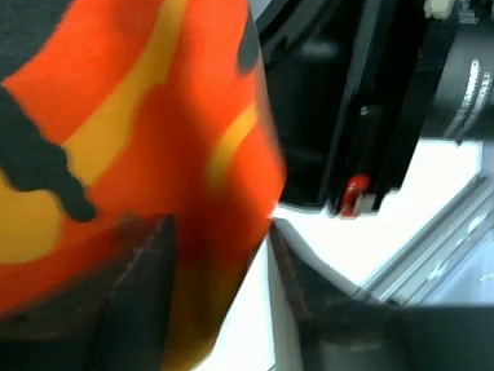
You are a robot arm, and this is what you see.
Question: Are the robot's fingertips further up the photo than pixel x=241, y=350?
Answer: yes

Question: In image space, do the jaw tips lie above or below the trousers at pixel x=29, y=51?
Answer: below

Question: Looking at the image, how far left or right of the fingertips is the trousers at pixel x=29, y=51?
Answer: 4.9 cm to the left

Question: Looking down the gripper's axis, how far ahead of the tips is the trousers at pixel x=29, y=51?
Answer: 2.5 cm

